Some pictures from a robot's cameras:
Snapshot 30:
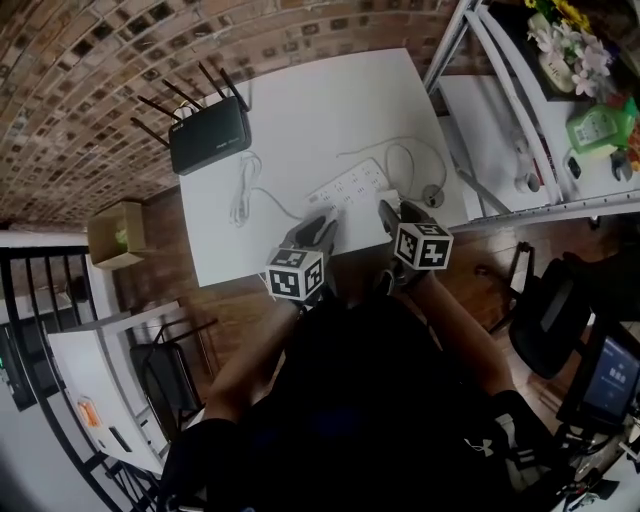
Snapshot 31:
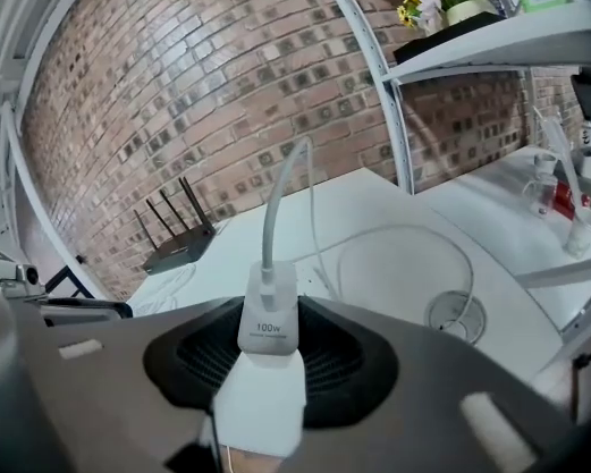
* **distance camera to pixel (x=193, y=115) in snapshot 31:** 41.5 cm
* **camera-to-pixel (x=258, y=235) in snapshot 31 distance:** 43.1 cm
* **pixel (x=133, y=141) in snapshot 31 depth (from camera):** 43.1 cm
